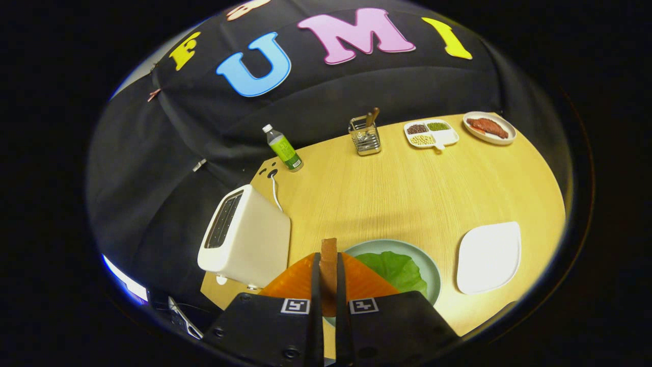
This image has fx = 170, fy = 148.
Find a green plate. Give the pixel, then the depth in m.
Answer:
(432, 265), 0.20 m
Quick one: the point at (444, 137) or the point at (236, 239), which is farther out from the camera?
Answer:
point at (444, 137)
